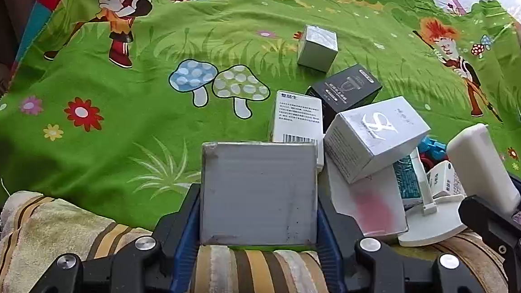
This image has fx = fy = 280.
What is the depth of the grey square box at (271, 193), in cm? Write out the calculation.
Real size ≈ 4.3 cm
Edge pixels: (200, 193), (316, 193)
Size in the image = 316 − 200 = 116 px
Distance from the camera = focal length × real size / size in the image = 280 × 4.3 / 116 = 10.4 cm
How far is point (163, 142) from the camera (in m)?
0.221
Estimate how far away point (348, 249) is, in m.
0.077
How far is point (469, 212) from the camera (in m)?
0.113
